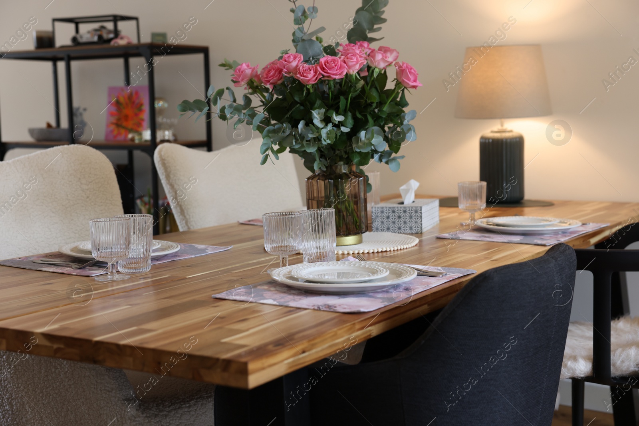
Does the table lamp appear deeper in the image than the white dinner plate at (348, 287)? (yes/no) yes
In this picture, how far from the camera is the silver fork at (417, 269), in feet? about 6.5 ft
Between the silver fork at (417, 269) and the table lamp at (501, 101), what's the distance, in feet? about 4.0 ft
What's the distance between the stacked plate at (344, 276) and the white dinner plate at (348, 287), in feet? about 0.3 ft
Less than 10 ft from the camera: is that where the pink floral placemat at (339, 301) is? (yes/no) yes
